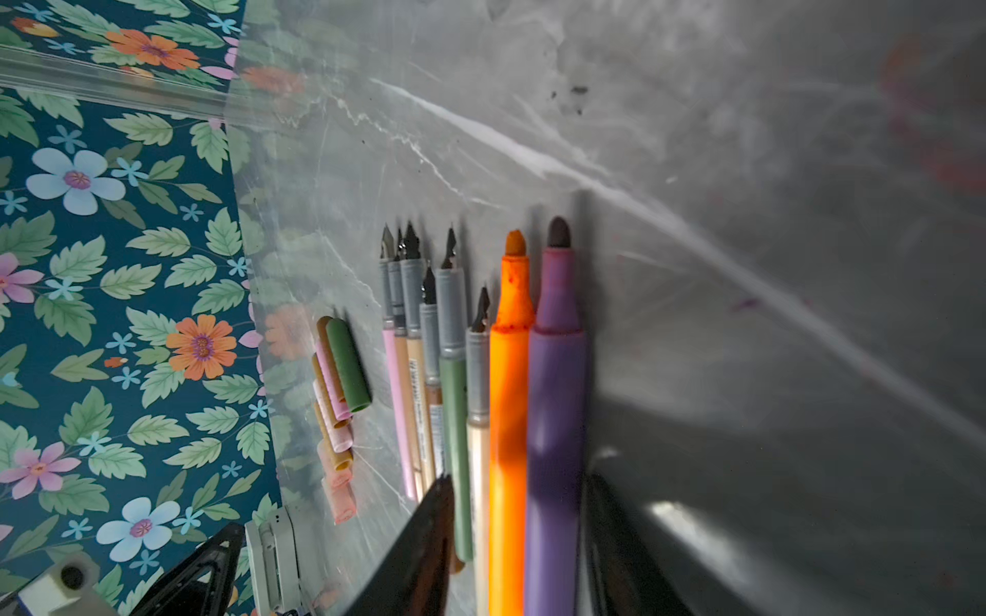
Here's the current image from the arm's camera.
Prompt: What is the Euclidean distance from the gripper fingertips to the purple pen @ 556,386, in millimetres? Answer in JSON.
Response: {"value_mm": 32}

